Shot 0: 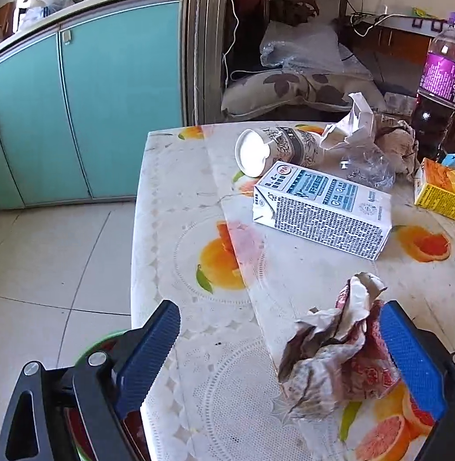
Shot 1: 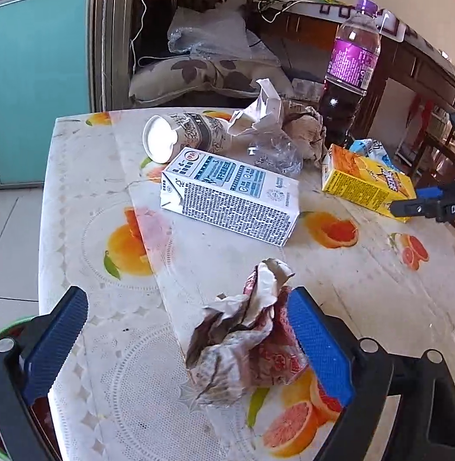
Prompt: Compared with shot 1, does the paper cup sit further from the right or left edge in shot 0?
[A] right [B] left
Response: [B] left

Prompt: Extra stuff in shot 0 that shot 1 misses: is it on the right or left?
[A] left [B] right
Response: [A] left

